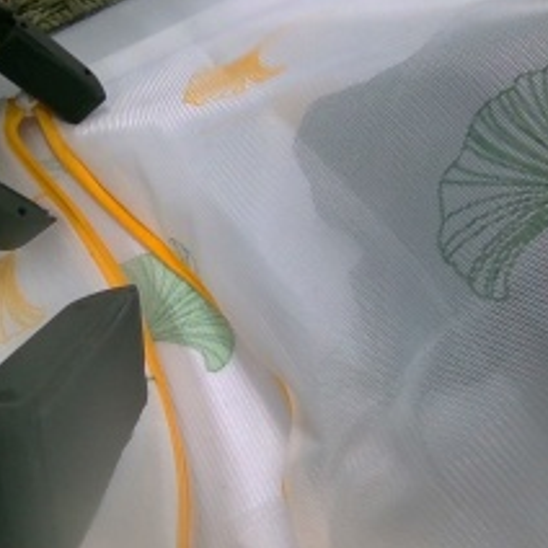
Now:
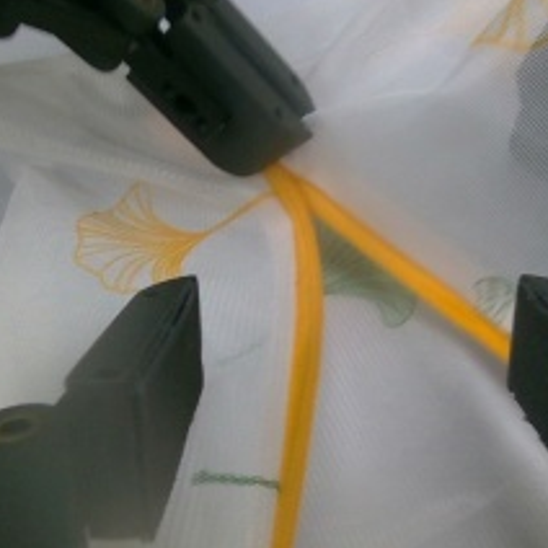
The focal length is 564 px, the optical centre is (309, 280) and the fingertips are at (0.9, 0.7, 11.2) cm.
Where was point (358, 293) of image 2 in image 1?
[180, 339]
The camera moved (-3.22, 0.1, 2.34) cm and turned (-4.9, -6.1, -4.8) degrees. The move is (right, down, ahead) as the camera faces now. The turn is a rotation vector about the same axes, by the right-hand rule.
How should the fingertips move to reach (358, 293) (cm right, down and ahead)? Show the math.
Same point in image 1: (180, 339)
Lens distortion: small
Without the rotation = (180, 339) rotated by (4.9, 6.1, 4.8) degrees = (240, 282)
Disparity in x = 240 − 358 = -118 px
Pixels from centre = 240 − 309 = -69 px
Depth = (focal length × move right − pixels from centre × move ahead) / disparity = (564 × (-3.22) − (-69) × 2.34) / (-118) = (-1816.08 − (-161.46)) / (-118) = -1654.62 / (-118) = 14.0 cm
Right of the camera = (x − centre x) × depth / focal length = (358 − 309) × 14.0 / 564 = 1.2 cm
Down from the camera = (y − centre y) × depth / focal length = (293 − 280) × 14.0 / 564 = 0.3 cm
Offset = (right, down, depth) − fingertips = (1.2, 0.3, 14.0) − (0.9, 0.7, 11.2) = (0.3, -0.4, 2.8) cm
If I closed now, would that point be between the fingertips? no
